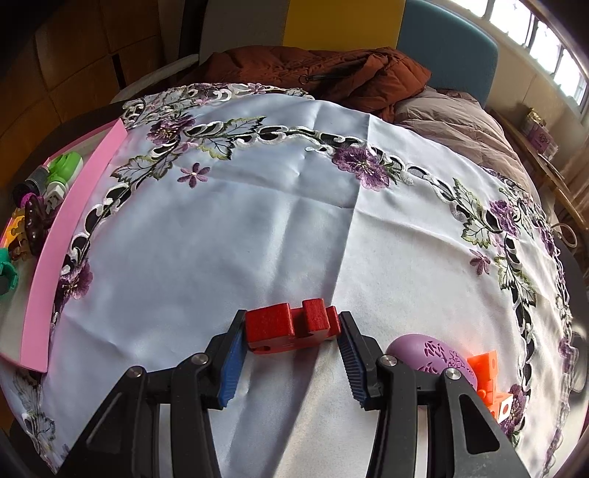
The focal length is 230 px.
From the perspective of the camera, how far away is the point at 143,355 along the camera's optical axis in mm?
104

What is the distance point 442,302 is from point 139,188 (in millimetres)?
264

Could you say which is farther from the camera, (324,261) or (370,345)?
(324,261)

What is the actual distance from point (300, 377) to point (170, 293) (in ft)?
0.302

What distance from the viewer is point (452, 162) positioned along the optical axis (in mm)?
229

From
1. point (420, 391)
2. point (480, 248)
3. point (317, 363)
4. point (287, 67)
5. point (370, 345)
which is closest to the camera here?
point (420, 391)

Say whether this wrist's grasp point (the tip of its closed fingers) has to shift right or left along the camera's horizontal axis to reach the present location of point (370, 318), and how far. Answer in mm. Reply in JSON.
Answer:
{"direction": "right", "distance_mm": 46}

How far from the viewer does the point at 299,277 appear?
0.455 feet

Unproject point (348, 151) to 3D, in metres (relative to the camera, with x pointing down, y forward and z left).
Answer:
(-0.105, 0.203, -0.055)

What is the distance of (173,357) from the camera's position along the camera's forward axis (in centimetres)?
10.7

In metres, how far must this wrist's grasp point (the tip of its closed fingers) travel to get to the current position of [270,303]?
0.017

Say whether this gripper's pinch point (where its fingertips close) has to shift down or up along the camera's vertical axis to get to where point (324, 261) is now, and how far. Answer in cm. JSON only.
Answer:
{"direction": "up", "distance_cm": 3.4}

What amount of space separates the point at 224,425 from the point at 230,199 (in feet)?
0.497

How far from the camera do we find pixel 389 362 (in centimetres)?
7.5

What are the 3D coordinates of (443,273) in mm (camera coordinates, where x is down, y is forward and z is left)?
(13, 150, -118)

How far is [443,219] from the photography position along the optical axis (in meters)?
0.176

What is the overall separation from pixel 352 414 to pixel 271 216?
14.0cm

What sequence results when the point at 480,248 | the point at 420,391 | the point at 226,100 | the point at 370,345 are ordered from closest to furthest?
the point at 420,391
the point at 370,345
the point at 480,248
the point at 226,100

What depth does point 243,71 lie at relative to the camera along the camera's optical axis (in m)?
0.400

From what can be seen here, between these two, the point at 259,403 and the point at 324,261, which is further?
the point at 324,261

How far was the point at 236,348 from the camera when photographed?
0.090 meters

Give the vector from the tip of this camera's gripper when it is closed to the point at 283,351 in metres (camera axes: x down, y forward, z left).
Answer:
(0.014, -0.014, 0.006)

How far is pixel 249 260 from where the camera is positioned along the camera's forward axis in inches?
5.58

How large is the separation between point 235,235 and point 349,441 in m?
0.148

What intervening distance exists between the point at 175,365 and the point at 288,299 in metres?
0.078

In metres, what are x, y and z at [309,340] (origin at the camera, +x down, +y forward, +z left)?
(0.040, 0.104, -0.008)
